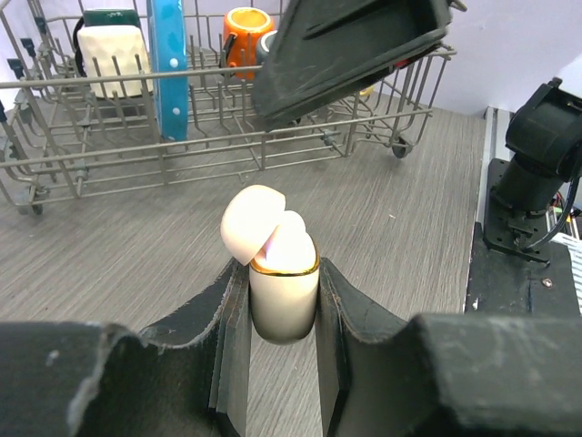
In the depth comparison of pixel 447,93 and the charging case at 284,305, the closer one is the charging case at 284,305.
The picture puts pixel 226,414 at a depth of 75 mm.
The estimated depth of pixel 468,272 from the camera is 381 mm.
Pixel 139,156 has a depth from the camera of 483 mm.
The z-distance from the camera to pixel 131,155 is 485 mm.
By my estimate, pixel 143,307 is 322 mm from the camera.
